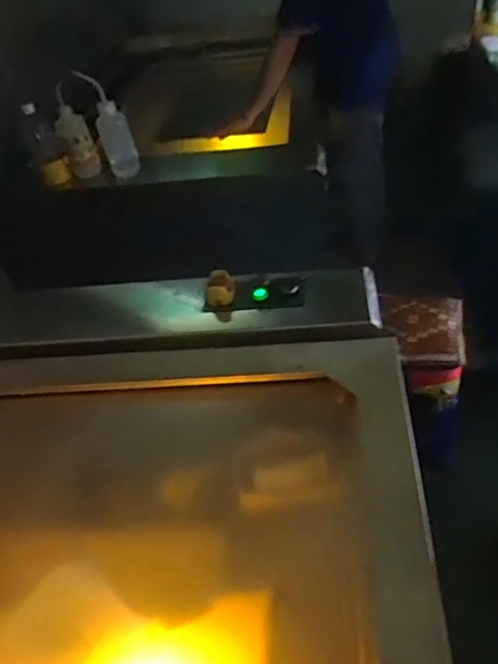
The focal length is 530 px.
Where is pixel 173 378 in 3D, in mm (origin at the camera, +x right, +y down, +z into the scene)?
(-125, 83, 891)

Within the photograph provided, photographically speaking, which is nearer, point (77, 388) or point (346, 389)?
point (346, 389)

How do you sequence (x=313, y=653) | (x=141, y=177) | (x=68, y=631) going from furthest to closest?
1. (x=141, y=177)
2. (x=68, y=631)
3. (x=313, y=653)

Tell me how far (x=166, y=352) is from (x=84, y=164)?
81.0 centimetres

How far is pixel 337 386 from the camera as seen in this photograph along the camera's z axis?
82.4 centimetres

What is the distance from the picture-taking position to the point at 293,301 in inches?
36.91

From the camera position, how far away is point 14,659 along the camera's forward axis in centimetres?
77.5

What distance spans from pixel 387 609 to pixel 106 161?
51.18 inches

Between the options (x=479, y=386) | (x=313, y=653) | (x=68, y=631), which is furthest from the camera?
(x=479, y=386)

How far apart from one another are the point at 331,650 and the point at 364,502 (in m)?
0.225

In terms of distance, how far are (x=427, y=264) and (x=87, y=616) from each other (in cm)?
169.6

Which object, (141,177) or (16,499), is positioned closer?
(16,499)

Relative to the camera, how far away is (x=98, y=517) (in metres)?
1.044

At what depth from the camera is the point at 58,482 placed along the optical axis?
1.026 metres

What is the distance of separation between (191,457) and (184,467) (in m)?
0.027

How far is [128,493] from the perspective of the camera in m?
1.052

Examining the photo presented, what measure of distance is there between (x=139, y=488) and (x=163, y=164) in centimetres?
89.6

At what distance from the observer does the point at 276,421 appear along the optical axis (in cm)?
92.4

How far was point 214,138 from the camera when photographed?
6.598 feet

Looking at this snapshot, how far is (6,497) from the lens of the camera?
997mm

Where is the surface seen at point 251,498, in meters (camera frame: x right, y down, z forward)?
(0.006, 0.295, 0.900)

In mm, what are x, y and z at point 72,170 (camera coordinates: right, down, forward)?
(-468, -424, 1511)
